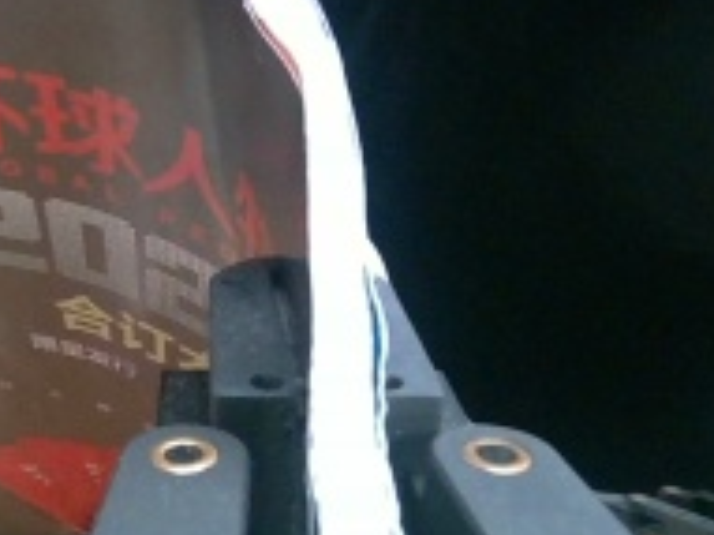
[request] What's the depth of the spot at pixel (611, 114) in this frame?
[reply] 1.29 metres
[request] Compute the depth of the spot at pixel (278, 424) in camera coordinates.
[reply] 0.08 metres
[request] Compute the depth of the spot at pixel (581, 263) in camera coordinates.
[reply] 1.34 metres
